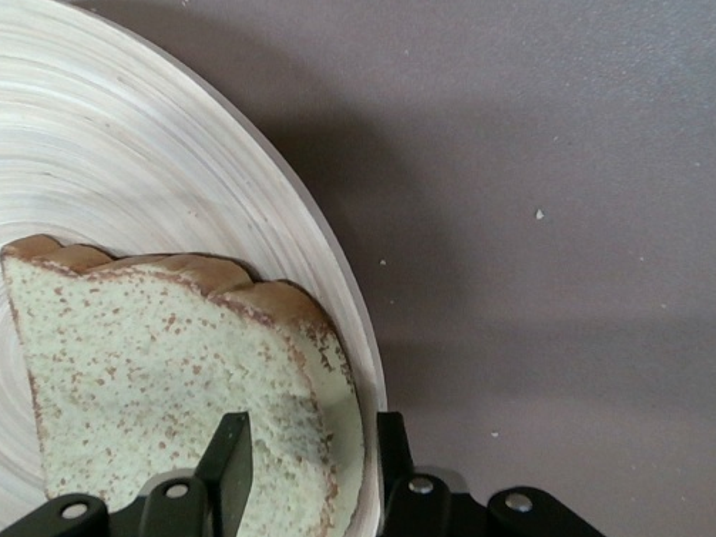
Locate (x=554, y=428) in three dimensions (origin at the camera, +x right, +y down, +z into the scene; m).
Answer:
(0.073, 0.059, 0.209)

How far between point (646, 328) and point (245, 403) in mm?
139

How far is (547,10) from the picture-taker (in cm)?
17.0

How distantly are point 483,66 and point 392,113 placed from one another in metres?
0.034

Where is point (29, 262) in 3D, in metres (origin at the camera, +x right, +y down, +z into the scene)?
(-0.125, -0.002, 0.205)

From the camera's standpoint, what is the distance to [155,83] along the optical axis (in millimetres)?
166

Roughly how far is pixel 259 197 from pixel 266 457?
0.086 meters

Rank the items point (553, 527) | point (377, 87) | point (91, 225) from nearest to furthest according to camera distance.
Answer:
point (553, 527)
point (377, 87)
point (91, 225)

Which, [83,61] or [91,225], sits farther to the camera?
[91,225]

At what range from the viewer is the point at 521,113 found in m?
0.180

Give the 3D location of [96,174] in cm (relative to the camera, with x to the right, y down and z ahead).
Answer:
(-9.8, -3.5, 20.1)

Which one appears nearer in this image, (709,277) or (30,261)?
(709,277)

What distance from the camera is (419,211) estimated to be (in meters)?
0.197

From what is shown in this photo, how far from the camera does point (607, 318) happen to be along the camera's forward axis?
193 millimetres

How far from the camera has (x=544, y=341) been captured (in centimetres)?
20.0

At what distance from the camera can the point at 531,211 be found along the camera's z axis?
0.188m

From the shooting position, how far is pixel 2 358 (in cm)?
24.9

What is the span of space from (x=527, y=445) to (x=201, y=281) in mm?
136

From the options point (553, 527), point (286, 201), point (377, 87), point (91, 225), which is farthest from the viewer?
point (91, 225)

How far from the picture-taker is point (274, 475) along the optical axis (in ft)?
0.607

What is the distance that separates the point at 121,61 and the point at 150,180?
0.137ft

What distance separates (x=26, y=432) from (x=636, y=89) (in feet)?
0.953

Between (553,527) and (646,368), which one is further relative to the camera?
(646,368)
